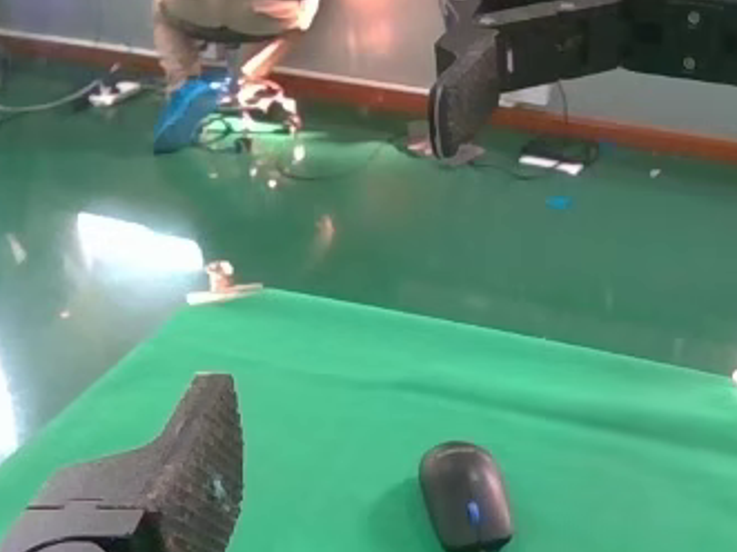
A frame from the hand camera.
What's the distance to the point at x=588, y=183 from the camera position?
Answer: approximately 2.98 m
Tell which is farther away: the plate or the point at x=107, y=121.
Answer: There isn't a plate in this view.
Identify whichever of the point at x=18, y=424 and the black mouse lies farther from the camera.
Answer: the point at x=18, y=424
